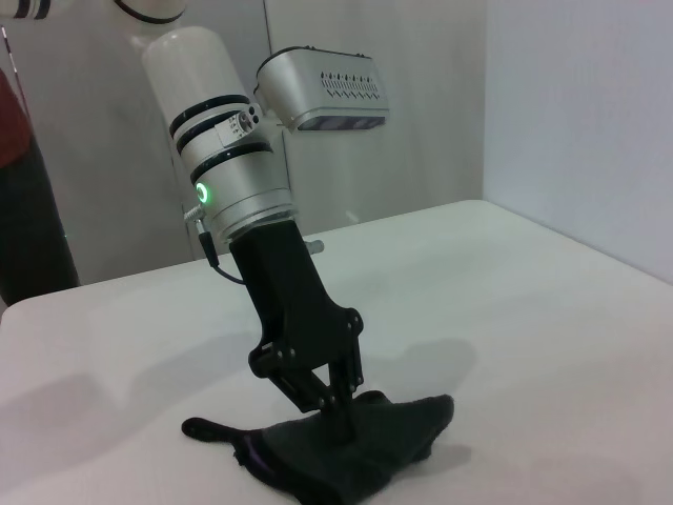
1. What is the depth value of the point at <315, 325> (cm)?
Roughly 36.2 centimeters.
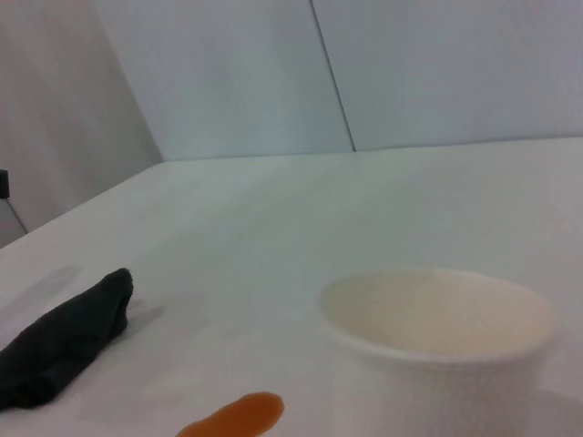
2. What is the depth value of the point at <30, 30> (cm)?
Roughly 116.2 centimeters.
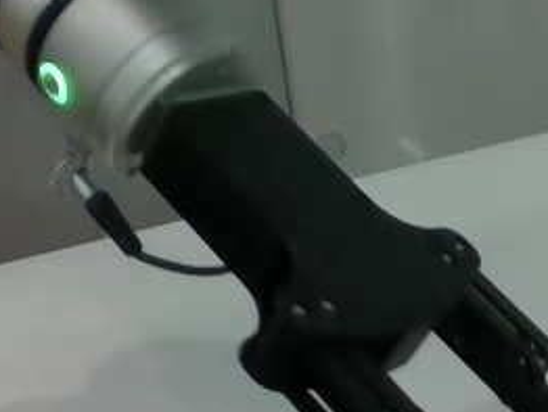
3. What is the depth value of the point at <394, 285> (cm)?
Roughly 33.3 centimeters.
